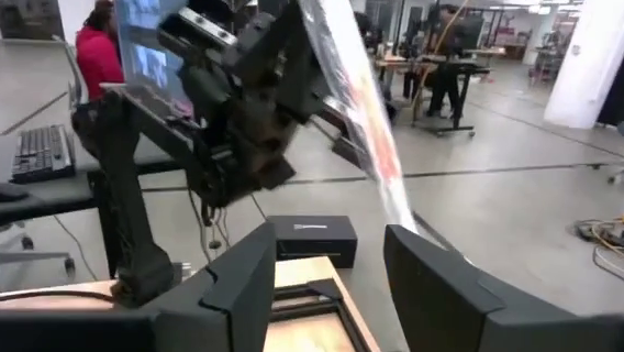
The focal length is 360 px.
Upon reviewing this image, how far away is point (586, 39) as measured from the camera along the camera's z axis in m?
5.20

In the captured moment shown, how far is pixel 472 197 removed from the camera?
338.9 centimetres

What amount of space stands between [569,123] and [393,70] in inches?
111.53

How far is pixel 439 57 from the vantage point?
4.70 m

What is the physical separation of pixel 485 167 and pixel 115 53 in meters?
3.88

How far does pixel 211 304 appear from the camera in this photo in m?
0.06

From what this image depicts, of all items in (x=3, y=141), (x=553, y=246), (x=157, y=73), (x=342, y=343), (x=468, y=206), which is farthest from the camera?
(x=468, y=206)

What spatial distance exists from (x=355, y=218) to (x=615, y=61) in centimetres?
487.3

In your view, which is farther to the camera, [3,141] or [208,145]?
[3,141]

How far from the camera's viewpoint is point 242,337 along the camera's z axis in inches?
2.62

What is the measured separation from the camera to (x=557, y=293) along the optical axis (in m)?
2.26

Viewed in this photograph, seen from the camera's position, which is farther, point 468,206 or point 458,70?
point 458,70

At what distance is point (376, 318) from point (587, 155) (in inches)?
174.87

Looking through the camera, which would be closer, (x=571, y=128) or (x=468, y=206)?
(x=468, y=206)

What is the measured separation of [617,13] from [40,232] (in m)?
6.93

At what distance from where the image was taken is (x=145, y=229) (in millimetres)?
561

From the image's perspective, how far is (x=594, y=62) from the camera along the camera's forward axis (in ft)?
17.06

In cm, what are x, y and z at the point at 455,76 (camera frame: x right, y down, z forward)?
(194.4, -135.4, 491.8)

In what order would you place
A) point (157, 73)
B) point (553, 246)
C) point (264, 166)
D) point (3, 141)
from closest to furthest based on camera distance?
point (264, 166)
point (157, 73)
point (3, 141)
point (553, 246)

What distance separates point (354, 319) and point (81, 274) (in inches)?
73.33

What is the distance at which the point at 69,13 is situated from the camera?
4.96 m

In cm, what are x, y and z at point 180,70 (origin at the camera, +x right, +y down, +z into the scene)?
(-12.9, -10.3, 34.4)

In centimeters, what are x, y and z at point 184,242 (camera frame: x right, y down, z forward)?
(-86.5, 44.8, 236.2)
